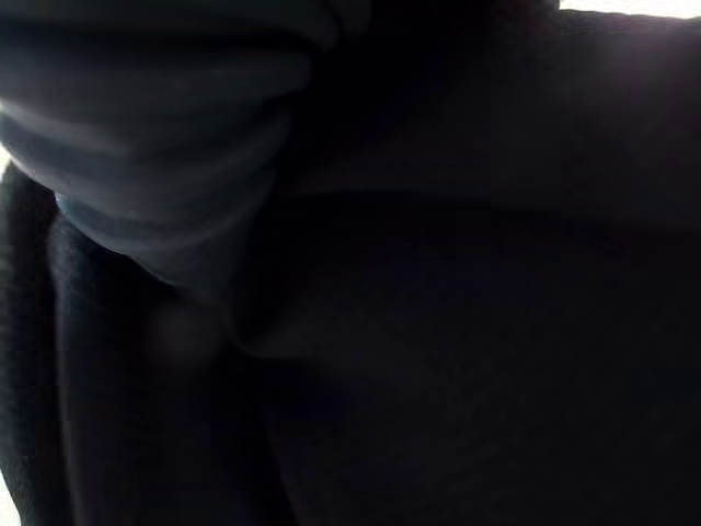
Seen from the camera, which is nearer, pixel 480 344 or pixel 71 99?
pixel 71 99

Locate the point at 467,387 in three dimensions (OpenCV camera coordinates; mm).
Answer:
(23, 19, 61)

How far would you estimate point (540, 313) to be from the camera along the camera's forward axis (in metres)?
0.061

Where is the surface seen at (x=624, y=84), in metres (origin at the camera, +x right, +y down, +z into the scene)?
(0.040, -0.027, 0.049)

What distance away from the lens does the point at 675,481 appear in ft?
0.154

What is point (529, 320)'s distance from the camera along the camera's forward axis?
6.1 centimetres

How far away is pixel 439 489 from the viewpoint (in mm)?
68

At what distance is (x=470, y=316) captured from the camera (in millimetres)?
66

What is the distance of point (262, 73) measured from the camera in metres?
0.055

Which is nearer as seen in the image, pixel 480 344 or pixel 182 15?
pixel 182 15

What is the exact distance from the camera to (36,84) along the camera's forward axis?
1.55 inches

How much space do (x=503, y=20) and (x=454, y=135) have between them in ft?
0.059

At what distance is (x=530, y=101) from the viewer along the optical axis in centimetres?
5.6

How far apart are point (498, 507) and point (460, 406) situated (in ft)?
0.068

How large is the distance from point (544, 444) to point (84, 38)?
82 mm

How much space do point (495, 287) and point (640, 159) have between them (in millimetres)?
28

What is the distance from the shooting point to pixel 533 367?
5.8cm

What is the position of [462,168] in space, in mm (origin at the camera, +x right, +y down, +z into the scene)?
(24, -21, 66)
